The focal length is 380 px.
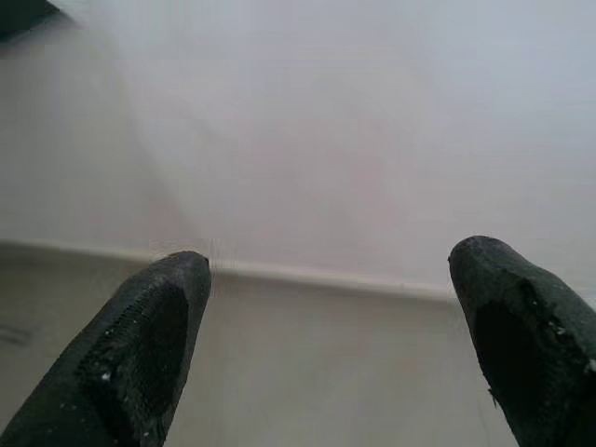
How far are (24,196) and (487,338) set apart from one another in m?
0.982

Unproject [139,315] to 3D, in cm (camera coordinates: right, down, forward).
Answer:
(-2.9, 1.7, 6.8)

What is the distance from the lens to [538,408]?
6.6cm

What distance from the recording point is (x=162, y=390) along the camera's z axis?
7.3 centimetres

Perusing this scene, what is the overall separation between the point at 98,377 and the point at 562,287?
0.080 metres

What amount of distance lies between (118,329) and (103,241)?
0.913 m

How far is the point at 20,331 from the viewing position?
83.8cm

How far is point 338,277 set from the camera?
811 mm

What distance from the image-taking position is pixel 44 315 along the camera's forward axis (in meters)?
0.869

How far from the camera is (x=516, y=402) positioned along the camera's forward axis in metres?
0.071

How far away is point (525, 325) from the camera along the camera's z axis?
0.221ft

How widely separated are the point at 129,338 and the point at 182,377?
0.023 metres

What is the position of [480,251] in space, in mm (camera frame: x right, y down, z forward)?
(43, 8, 89)

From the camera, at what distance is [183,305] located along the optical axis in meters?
0.082

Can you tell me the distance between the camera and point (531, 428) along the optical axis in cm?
6.7

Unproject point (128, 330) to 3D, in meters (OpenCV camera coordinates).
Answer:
(-0.029, 0.019, 0.064)
